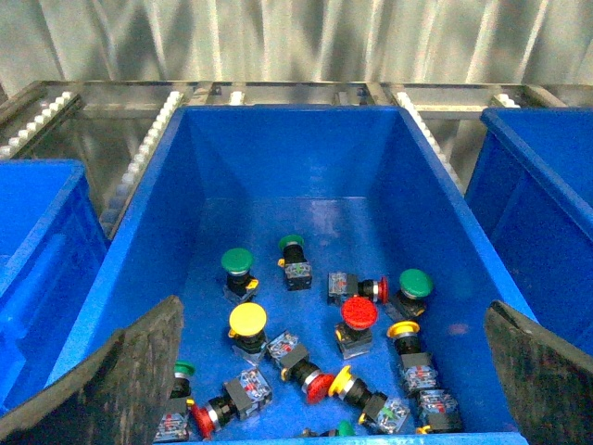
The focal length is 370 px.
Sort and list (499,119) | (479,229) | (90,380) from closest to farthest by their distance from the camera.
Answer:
(90,380) < (479,229) < (499,119)

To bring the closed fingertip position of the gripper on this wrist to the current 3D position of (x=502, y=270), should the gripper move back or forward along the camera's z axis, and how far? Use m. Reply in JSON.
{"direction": "forward", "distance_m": 0.217}

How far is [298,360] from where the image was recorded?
0.41 meters

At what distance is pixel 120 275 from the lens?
32.4 cm

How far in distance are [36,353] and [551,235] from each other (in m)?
0.56

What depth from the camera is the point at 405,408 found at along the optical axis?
1.207 feet

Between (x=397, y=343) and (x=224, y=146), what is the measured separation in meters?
0.42

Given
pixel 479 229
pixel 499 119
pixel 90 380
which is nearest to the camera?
pixel 90 380

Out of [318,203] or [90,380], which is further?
[318,203]

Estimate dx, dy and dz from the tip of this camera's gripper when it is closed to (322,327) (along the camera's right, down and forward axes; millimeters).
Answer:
(25, 105, 366)

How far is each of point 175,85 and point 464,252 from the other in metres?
0.87

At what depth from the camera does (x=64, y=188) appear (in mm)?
394

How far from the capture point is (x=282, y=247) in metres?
0.57

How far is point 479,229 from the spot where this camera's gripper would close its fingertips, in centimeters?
30.8

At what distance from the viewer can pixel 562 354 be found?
3.04 inches

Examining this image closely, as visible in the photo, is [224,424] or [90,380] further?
[224,424]

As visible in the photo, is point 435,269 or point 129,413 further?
point 435,269

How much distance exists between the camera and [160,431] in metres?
0.34

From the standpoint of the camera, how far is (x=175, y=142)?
0.52m

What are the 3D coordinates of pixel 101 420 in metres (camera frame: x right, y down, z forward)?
(-0.035, 0.034, 0.066)

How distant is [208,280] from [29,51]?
0.89m

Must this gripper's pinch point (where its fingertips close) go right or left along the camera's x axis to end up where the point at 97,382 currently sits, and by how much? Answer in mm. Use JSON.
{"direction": "left", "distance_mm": 45}

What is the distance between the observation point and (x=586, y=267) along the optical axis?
1.254 ft

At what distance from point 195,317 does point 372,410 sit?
9.56 inches

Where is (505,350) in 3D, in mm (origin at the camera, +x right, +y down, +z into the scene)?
(52, 31, 91)

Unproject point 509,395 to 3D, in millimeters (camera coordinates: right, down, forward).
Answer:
(53, 41, 91)

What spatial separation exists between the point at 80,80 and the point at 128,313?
0.89m
